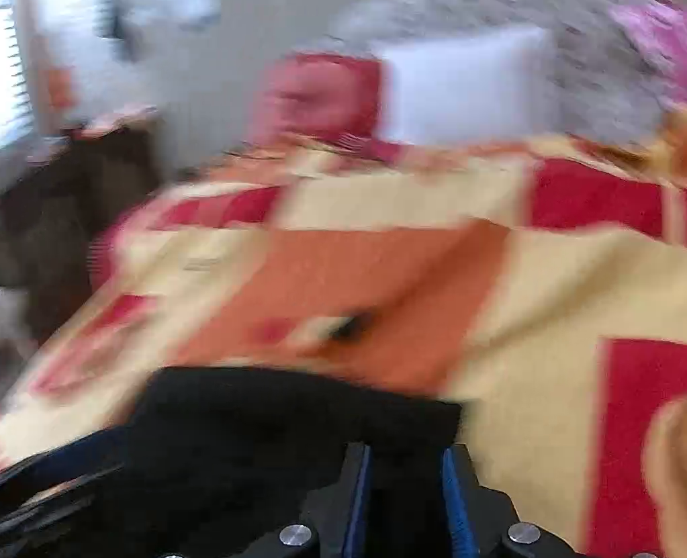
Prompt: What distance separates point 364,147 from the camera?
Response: 32.0 inches.

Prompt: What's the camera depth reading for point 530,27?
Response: 27.7 inches.

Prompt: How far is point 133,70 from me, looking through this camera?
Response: 63.8 inches.

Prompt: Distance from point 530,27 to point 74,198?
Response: 91.5 inches.

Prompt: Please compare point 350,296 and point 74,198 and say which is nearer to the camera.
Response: Point 350,296.

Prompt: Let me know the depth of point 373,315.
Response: 9.1 inches.

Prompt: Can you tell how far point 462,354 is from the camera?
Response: 7.4 inches.

